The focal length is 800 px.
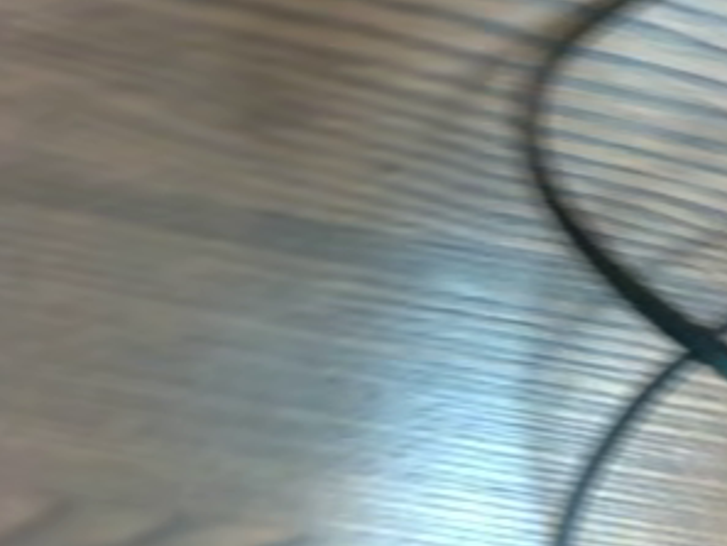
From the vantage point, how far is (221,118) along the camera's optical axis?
16.6 cm

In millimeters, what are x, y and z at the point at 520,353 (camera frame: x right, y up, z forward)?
(36, -19, 180)

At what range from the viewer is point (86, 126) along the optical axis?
0.171 m

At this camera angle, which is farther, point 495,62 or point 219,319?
point 219,319

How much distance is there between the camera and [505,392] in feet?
0.608

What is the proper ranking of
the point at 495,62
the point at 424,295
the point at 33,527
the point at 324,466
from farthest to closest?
1. the point at 33,527
2. the point at 324,466
3. the point at 424,295
4. the point at 495,62

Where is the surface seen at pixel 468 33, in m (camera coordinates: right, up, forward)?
(0.020, 0.045, 0.152)

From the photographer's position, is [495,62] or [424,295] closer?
[495,62]

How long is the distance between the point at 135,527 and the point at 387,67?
0.461 feet

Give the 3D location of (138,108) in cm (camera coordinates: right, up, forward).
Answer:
(-4.3, 3.2, 16.8)

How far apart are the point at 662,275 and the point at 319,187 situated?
0.076m

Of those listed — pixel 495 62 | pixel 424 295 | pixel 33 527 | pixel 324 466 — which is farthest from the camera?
pixel 33 527

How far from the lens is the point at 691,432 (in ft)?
0.602

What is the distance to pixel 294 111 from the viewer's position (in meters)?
0.164

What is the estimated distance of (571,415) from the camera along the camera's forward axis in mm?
186

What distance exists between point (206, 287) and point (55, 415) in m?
0.056

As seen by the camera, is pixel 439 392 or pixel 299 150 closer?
pixel 299 150

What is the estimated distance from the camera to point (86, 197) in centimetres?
17.9

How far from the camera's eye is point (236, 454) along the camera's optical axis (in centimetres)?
20.4

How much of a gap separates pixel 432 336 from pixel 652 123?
67 mm

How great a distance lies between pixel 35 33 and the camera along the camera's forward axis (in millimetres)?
165

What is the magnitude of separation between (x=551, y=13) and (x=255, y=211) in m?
0.072

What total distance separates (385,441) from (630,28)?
0.361ft
